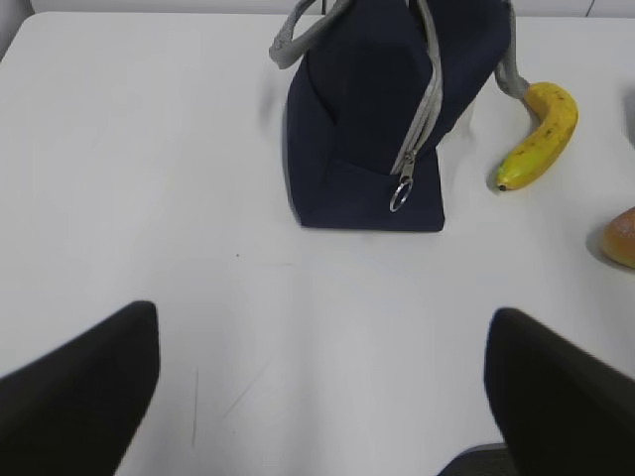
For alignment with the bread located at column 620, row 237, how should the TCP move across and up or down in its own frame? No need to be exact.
Right by 27 centimeters, then down by 10 centimeters.
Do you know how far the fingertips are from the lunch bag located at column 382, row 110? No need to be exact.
27 centimeters.
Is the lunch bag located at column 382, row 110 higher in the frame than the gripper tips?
Yes.
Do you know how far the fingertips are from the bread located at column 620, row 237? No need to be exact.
42 centimeters.
